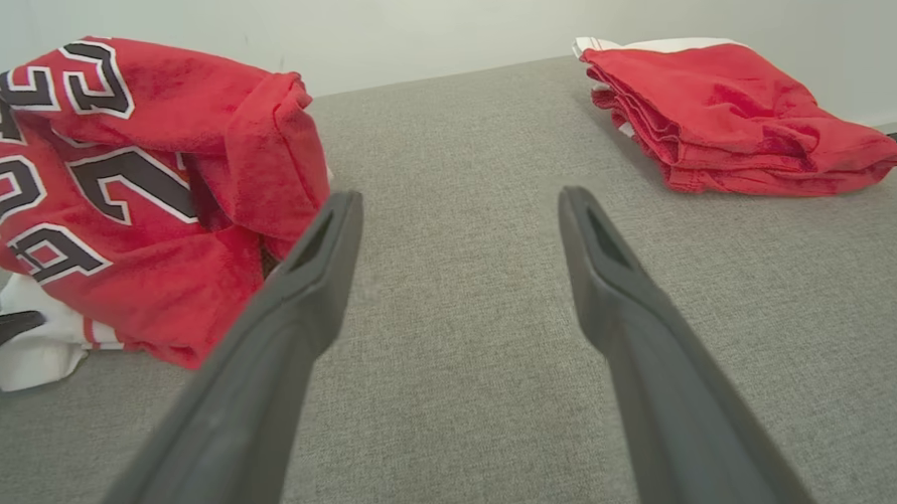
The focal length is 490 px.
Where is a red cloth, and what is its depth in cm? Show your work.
Location: (152, 156)
Edge pixels: (114, 328), (175, 48)
Span in the image = √((175 − 114)² + (328 − 48)²) = 287 px
Physical span ≈ 13.0 cm
Depth = focal length × physical span ÷ span in the image = 490 × 13.0 ÷ 287 = 22.2 cm
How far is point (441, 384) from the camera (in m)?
0.215
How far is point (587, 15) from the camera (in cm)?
68.7
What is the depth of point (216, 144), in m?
0.221
